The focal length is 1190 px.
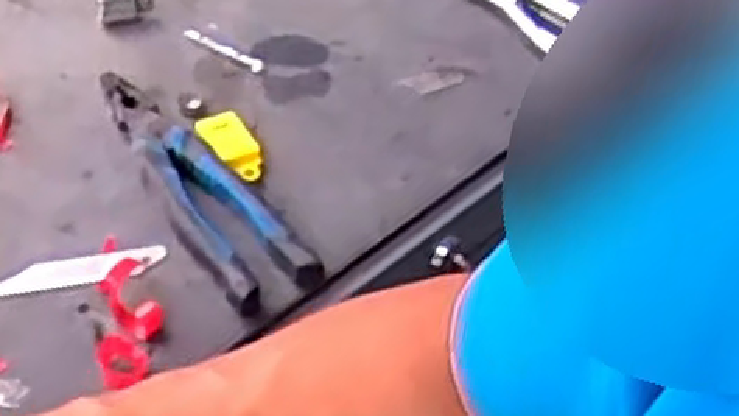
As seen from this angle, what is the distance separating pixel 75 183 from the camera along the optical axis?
26.69 inches

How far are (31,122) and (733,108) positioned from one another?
0.77m

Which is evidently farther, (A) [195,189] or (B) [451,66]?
(B) [451,66]

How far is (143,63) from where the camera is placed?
759 mm

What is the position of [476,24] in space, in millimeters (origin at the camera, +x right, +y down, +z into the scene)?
(73, -124, 817)

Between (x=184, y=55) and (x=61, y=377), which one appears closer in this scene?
(x=61, y=377)

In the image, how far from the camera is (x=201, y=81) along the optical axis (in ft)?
2.46

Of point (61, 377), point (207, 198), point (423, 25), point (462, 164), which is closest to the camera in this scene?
point (61, 377)

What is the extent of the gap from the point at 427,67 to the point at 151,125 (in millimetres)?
188

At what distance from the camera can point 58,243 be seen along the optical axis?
643 millimetres

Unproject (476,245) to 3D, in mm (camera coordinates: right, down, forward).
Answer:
(65, 23, 727)

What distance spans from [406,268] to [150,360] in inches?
6.84

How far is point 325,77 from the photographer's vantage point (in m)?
0.77

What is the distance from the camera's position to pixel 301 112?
74.5 centimetres

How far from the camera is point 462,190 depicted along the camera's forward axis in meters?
0.72

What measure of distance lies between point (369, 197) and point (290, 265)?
0.09 metres

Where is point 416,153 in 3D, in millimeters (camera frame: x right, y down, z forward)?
(28, -33, 728)

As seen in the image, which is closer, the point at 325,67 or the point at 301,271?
the point at 301,271

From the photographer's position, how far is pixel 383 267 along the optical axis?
0.69 metres

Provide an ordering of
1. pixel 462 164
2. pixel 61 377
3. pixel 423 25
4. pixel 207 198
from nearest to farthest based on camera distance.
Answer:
pixel 61 377, pixel 207 198, pixel 462 164, pixel 423 25

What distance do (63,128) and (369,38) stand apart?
0.688ft

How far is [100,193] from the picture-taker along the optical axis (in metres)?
0.67

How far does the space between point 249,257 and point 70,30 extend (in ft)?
0.75
